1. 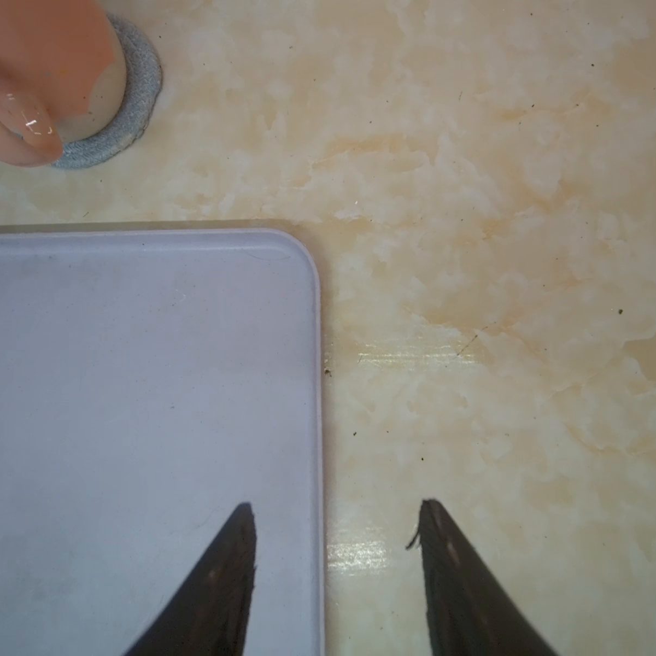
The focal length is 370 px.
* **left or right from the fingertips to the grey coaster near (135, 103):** left
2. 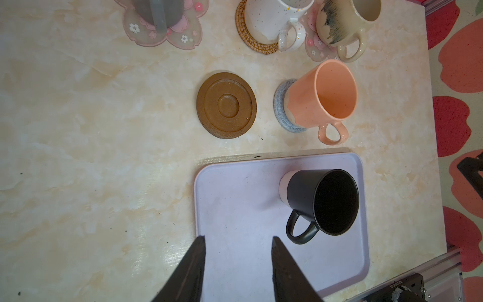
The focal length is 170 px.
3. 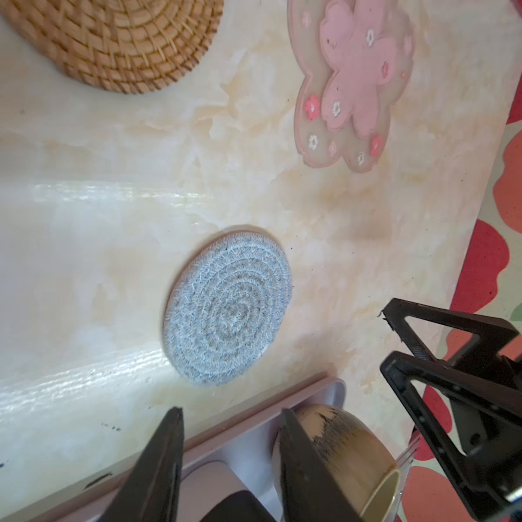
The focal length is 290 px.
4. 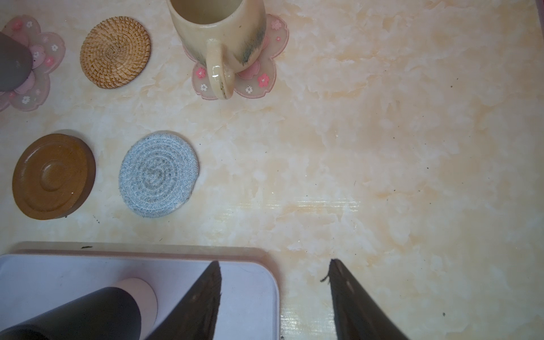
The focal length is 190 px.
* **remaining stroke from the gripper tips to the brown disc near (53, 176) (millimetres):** 167
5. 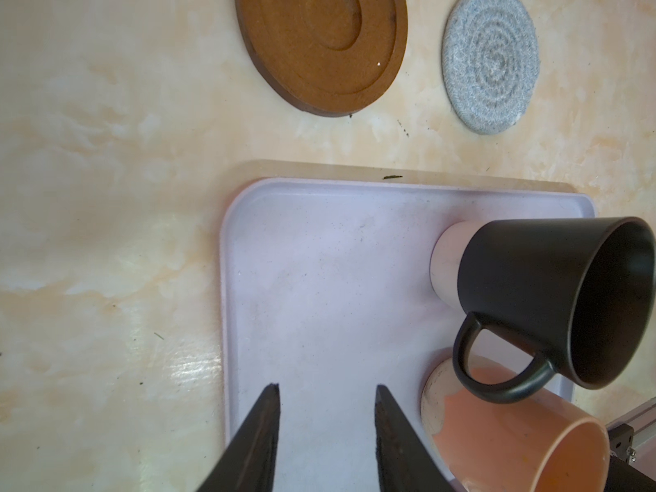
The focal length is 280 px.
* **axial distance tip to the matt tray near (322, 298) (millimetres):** 94
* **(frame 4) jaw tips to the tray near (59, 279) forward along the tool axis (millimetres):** 97
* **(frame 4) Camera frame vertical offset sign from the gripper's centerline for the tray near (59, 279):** down
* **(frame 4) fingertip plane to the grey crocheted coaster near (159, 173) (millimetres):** 158
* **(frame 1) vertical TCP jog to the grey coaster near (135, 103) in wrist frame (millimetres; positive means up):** +94
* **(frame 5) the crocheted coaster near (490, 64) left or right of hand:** right
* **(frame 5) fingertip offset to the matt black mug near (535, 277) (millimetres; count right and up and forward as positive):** (+115, +4, +63)
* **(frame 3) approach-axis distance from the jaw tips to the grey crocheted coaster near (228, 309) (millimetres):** 103
